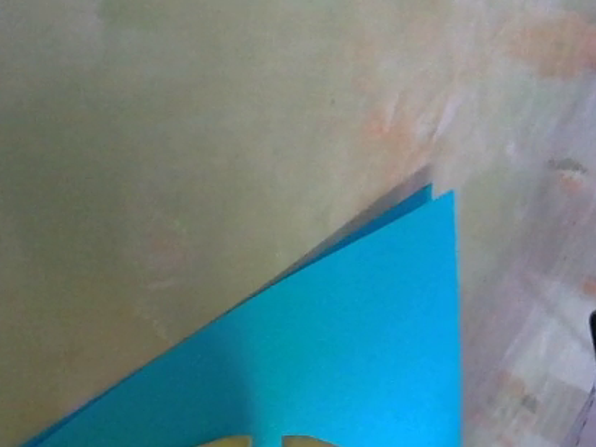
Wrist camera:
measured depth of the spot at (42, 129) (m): 0.053
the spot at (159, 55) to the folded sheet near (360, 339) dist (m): 0.073
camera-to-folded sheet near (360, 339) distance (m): 0.115
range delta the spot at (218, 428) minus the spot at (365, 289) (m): -0.025
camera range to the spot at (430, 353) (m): 0.146
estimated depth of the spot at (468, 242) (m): 0.159
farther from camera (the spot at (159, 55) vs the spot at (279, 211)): spot at (279, 211)
